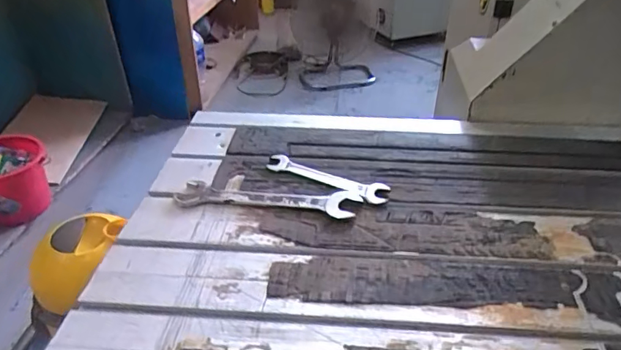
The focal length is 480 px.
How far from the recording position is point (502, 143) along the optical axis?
78.7 centimetres

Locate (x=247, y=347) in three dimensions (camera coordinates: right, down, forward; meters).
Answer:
(-0.063, 0.173, 0.479)

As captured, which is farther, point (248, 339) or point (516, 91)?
point (516, 91)

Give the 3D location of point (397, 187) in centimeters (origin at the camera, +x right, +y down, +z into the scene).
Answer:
(12.8, 1.8, 69.4)

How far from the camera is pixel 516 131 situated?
82.9 cm

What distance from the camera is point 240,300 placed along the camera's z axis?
0.53 metres

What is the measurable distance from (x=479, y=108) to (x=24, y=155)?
1.55 meters

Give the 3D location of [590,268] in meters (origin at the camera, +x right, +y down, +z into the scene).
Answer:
(0.334, 0.111, 0.556)

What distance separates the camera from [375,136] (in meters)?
0.80

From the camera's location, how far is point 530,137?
810 mm

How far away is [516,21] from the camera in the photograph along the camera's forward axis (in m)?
0.92

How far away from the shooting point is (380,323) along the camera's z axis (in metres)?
0.50

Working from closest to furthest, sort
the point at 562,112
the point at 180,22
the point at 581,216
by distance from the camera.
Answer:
the point at 581,216
the point at 562,112
the point at 180,22

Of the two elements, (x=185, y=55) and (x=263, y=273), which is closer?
(x=263, y=273)

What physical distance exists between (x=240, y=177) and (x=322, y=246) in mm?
195

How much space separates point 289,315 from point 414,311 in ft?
0.44

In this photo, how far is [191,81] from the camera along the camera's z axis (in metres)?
2.36

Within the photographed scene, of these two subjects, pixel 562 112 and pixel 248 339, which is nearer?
pixel 248 339

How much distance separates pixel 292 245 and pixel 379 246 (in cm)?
10.9

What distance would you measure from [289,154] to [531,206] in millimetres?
373

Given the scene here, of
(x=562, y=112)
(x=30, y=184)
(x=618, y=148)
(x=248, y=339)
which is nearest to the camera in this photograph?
(x=248, y=339)

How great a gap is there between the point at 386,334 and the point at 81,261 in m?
0.87

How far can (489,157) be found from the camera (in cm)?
75.0
